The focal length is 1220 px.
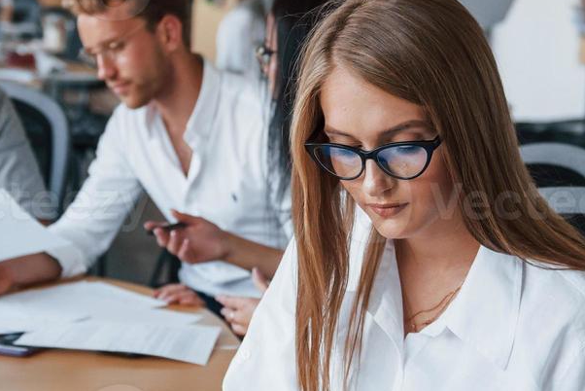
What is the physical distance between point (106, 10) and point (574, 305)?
1.54 metres

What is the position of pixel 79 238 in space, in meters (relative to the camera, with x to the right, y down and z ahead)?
(-0.44, 0.09, 2.52)

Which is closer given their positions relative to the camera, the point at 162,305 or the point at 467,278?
the point at 467,278

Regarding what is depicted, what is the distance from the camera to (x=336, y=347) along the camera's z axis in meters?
1.38

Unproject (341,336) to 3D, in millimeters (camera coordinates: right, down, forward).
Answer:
(54, 157, 1376)

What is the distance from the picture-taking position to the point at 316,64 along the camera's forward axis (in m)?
1.34

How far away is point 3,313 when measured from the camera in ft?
6.73

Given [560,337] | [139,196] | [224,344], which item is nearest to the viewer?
[560,337]

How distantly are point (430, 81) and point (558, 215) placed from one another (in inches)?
9.0

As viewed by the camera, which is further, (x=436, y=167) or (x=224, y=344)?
(x=224, y=344)

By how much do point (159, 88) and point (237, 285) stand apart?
1.52ft

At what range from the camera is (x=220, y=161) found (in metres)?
2.67

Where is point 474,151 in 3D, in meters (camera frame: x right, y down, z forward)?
(0.18, -0.04, 1.27)

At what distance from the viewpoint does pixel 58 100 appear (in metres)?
3.53

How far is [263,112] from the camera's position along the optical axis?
8.48 ft

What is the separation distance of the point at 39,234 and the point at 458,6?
3.43ft

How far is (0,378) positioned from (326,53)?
0.74 m

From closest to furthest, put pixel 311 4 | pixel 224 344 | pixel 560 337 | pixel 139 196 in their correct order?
pixel 560 337, pixel 224 344, pixel 311 4, pixel 139 196

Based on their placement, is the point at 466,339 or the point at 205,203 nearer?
the point at 466,339

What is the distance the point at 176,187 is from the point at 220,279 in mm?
231

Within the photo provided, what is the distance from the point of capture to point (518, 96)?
3.87 m

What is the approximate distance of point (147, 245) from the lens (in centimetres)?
353

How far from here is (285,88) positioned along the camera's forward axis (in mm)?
2185
